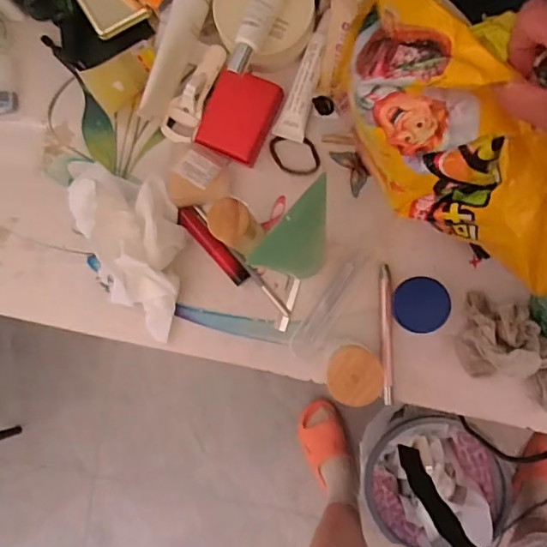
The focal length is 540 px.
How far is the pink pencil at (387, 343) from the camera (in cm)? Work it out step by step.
Edge pixels: (385, 263), (388, 406)
True size parallel to the image plane ≈ 13.8 cm
Size in pixels = √((388 - 385)² + (406 - 263)²) = 143 px
Depth = focal length × true size / size in pixels = 540 × 13.8 / 143 = 52.1 cm
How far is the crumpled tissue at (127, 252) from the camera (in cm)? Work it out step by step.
Edge pixels: (83, 162), (165, 343)
True size parallel to the image plane ≈ 19.6 cm
Size in pixels = √((165 - 83)² + (343 - 162)²) = 199 px
Depth = focal length × true size / size in pixels = 540 × 19.6 / 199 = 53.2 cm
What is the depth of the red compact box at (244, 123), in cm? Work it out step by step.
Edge pixels: (257, 76), (221, 155)
True size parallel to the image plane ≈ 8.7 cm
Size in pixels = √((257 - 221)² + (155 - 76)²) = 87 px
Depth = focal length × true size / size in pixels = 540 × 8.7 / 87 = 54.0 cm
